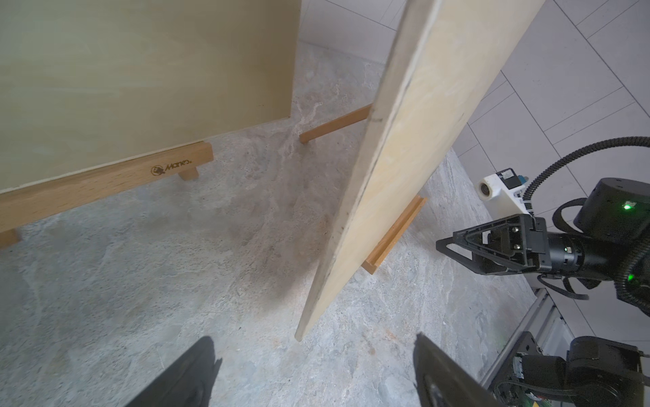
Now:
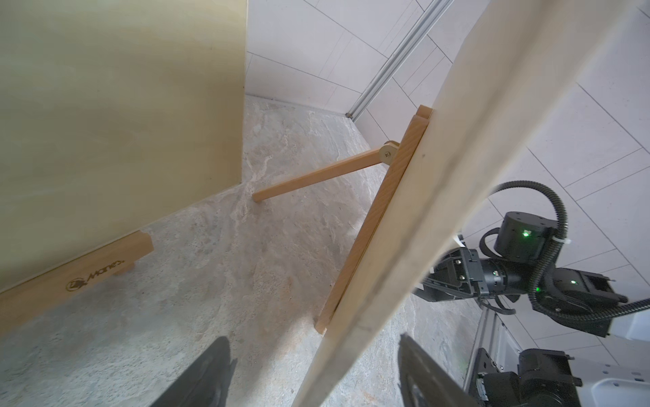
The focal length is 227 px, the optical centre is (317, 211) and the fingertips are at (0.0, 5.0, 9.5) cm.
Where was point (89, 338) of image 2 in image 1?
[165, 222]
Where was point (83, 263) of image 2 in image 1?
[163, 156]
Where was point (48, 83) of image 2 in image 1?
out of view
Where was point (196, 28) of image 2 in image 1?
out of view
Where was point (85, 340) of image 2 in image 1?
[162, 222]
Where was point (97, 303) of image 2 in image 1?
[170, 198]
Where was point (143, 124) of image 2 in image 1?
[209, 36]
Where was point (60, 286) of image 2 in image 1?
[147, 169]
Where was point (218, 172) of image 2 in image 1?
[269, 100]
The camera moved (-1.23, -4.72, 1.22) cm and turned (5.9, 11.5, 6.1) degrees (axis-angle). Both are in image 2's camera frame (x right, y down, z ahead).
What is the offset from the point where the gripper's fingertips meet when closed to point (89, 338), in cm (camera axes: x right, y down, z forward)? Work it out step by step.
Same point in image 1: (165, 222)
Lens distortion: small, but non-square pixels can throw off triangulation
Estimated depth ≈ 19.2 cm
Right of the camera ≈ -19.3 cm
Down from the camera ≈ 10.1 cm
From the fingertips = (right, down, depth) - fingertips = (-19.3, 10.1, 19.2) - (0.0, 5.0, 9.5) = (-19.3, 5.1, 9.7) cm
Would the fingertips close on that exact spot? no
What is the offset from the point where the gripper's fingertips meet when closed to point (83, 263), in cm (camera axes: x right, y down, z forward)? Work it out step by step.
Same point in image 1: (163, 156)
Lens distortion: small, but non-square pixels can throw off triangulation
Estimated depth ≈ 17.6 cm
Right of the camera ≈ -18.1 cm
Down from the camera ≈ 3.7 cm
From the fingertips = (right, down, depth) - fingertips = (-18.1, 3.7, 17.6) - (0.0, 5.0, 9.5) = (-18.1, -1.3, 8.1) cm
Would the fingertips close on that exact spot? no
